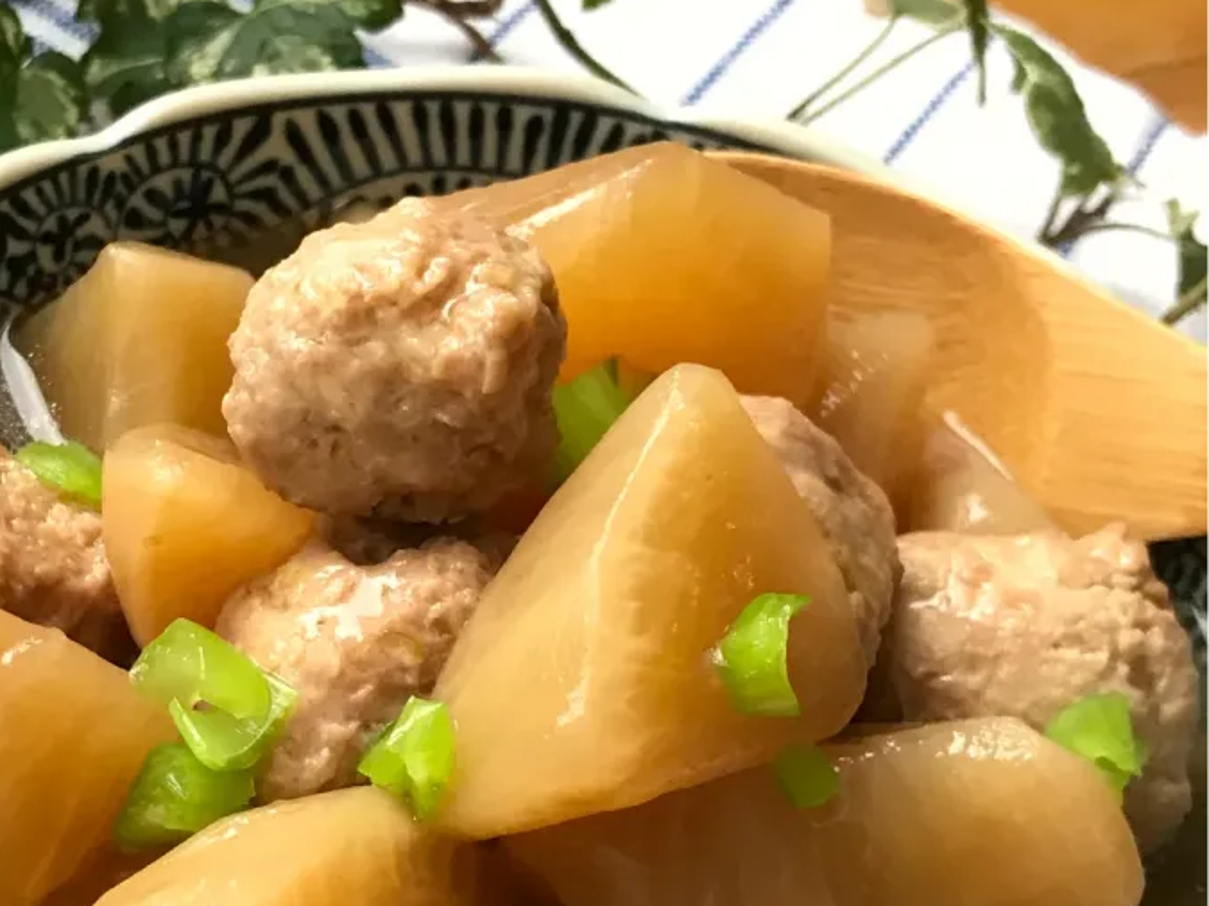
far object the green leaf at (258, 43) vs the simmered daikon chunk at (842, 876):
The green leaf
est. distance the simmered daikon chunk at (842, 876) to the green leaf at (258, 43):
12 centimeters
